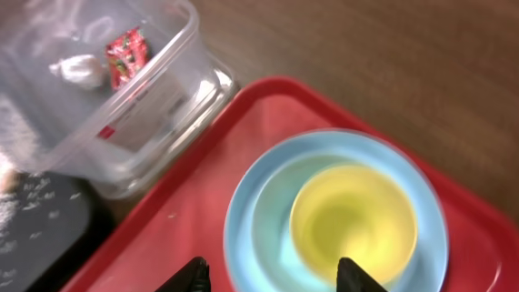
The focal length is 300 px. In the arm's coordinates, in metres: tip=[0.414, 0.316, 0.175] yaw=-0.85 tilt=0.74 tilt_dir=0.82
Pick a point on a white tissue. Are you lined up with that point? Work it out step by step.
White tissue: at (79, 69)
Going straight down, the gripper lands at: (290, 262)
Error right in the picture: about -0.225 m
Error up in the picture: about 0.195 m
Picture right, in the arm's axes = (cos(yaw), sin(yaw)) = (cos(-0.85), sin(-0.85)) = (0.660, -0.751)
Picture up, in the arm's axes = (-sin(yaw), cos(yaw)) = (0.751, 0.660)
Move = error right * picture right + error up * picture up = -0.225 * (0.660, -0.751) + 0.195 * (0.751, 0.660) = (-0.002, 0.298) m
New position = tip + move = (0.414, 0.316) + (-0.002, 0.298) = (0.412, 0.614) m
Length of the move = sqrt((-0.002)^2 + 0.298^2) = 0.298 m
Lined up (within 0.02 m)? 0.298 >= 0.02, so no
